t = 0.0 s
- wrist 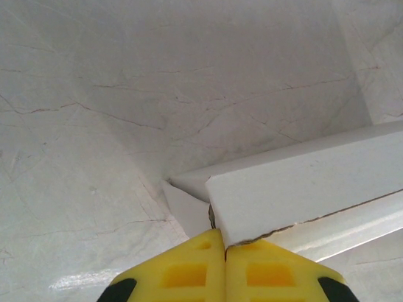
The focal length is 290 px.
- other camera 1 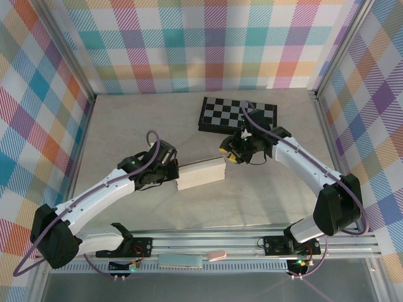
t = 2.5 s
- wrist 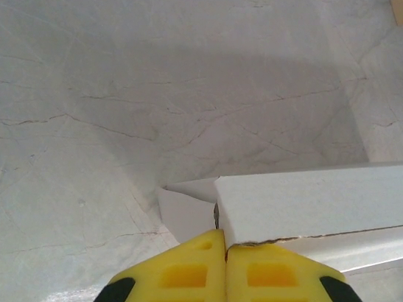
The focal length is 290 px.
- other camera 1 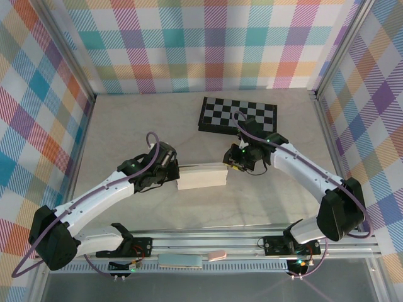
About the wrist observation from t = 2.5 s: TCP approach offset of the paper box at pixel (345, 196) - 14 mm
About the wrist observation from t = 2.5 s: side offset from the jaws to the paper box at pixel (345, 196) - 43 mm right
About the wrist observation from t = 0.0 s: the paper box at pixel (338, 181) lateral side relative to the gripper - right
